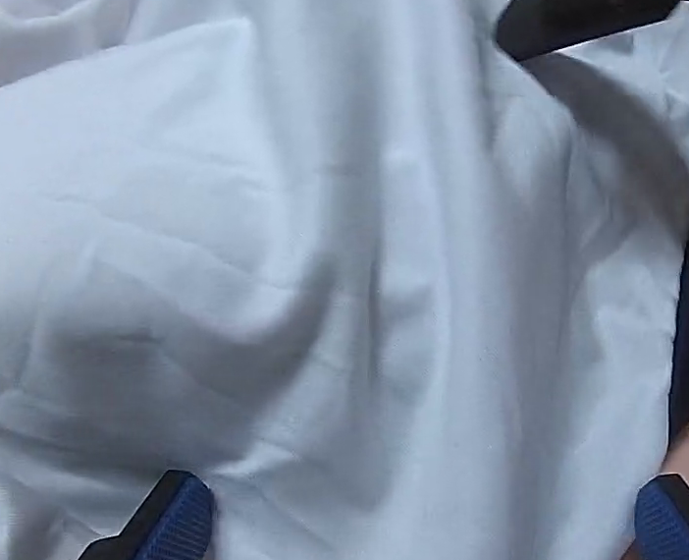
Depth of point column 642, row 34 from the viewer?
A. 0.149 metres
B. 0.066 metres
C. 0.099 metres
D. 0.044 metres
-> A
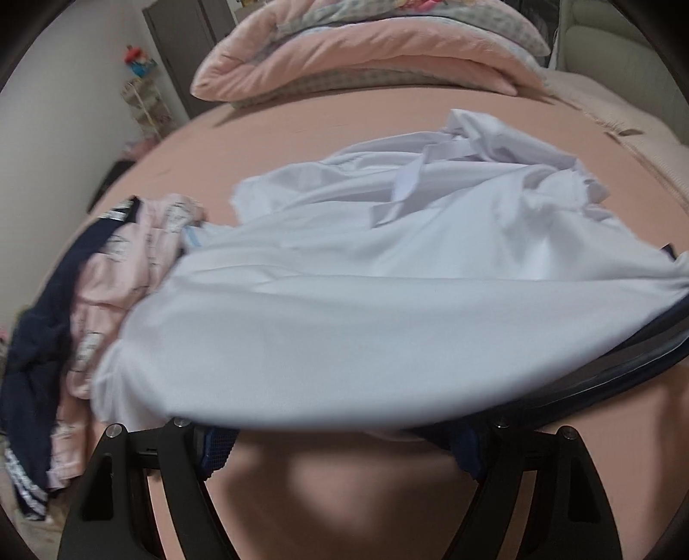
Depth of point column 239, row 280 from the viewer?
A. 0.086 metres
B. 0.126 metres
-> B
